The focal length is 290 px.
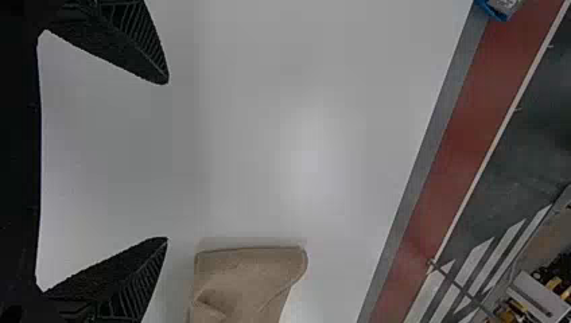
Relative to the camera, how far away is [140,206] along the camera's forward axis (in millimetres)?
282

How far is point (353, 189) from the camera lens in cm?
44.2

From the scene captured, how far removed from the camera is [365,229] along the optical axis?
521mm

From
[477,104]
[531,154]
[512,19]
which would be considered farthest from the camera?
[531,154]

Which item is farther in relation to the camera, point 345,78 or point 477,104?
point 477,104

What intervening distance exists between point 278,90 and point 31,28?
0.22 metres

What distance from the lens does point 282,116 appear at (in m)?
0.31

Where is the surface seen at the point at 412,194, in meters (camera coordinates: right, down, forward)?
(1.006, 0.271, 2.302)

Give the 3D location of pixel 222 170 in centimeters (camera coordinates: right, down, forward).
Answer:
(-6.6, 1.0, 30.8)

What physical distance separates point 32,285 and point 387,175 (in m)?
0.45

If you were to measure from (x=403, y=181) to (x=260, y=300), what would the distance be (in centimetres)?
30.5

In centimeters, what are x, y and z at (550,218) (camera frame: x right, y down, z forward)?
(480.5, 106.2, 524.7)

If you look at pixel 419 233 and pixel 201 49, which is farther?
pixel 419 233

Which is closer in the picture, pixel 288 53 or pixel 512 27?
pixel 288 53

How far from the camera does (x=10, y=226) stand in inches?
3.45

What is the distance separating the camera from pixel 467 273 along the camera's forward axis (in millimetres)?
4280

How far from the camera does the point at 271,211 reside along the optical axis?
378 millimetres

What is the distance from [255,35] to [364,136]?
8.15 inches

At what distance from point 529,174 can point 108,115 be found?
449.1 centimetres

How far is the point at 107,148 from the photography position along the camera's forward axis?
9.46 inches

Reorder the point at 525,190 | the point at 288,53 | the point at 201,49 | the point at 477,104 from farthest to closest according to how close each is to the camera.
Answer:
1. the point at 525,190
2. the point at 477,104
3. the point at 288,53
4. the point at 201,49

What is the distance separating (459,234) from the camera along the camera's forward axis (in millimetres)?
3303

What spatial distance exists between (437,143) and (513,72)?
0.82m
